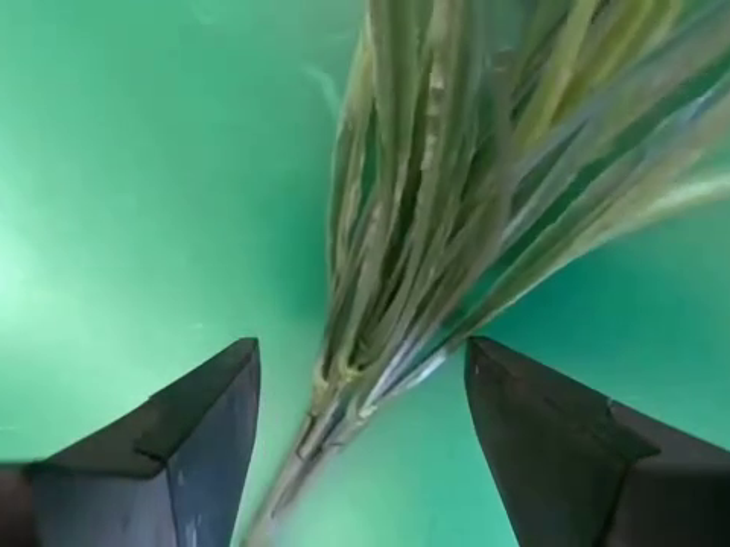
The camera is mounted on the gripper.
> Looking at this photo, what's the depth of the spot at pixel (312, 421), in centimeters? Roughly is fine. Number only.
12
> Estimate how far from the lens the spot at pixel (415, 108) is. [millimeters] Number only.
92
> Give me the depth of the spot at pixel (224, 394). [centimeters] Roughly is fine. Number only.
7
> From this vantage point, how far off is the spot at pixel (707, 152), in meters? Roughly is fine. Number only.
0.09
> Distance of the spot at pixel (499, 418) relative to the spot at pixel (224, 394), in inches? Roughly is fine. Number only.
2
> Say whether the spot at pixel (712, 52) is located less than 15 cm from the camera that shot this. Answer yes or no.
Yes.
